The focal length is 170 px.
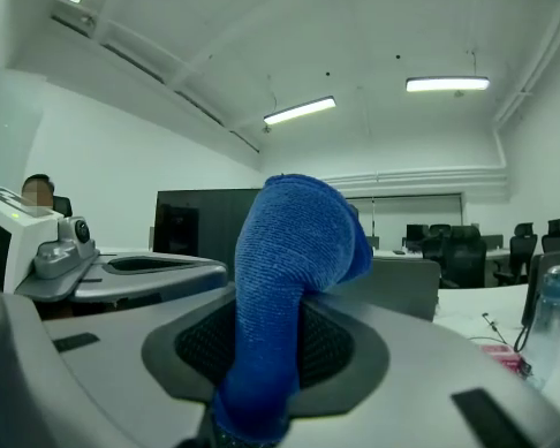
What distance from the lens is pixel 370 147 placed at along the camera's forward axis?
304.1 cm

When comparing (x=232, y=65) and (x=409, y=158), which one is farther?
(x=409, y=158)

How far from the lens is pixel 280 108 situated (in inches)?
114.33

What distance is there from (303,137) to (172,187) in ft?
9.919

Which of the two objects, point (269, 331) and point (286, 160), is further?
point (286, 160)

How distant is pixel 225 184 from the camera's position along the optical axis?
336.2 centimetres

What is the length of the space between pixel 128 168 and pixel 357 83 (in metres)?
3.630

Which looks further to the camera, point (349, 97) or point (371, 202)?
point (371, 202)

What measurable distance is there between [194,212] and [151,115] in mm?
2676

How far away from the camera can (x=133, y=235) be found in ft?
6.200

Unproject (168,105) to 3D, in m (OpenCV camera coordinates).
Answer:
(-1.867, -1.974, 2.186)

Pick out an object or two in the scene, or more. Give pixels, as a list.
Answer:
- blue cloth (292, 241)

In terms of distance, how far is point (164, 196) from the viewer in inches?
25.07

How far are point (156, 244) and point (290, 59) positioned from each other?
9.132ft

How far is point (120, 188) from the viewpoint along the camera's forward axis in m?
1.712

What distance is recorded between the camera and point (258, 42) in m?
1.555

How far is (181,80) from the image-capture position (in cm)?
197.1

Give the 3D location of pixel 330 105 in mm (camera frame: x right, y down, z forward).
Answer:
(732, -1635, 2070)
